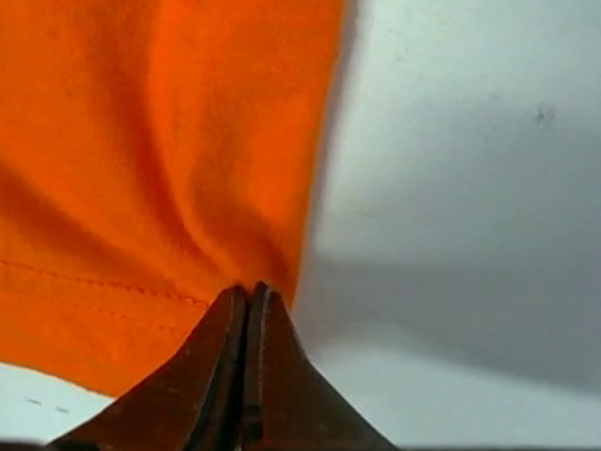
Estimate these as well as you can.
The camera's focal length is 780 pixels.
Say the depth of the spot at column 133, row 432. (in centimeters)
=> 8
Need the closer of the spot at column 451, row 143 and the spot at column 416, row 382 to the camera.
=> spot at column 451, row 143
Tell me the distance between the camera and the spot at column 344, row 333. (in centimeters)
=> 17
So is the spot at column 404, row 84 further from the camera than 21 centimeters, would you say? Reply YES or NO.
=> NO.
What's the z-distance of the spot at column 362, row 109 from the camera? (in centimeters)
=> 14
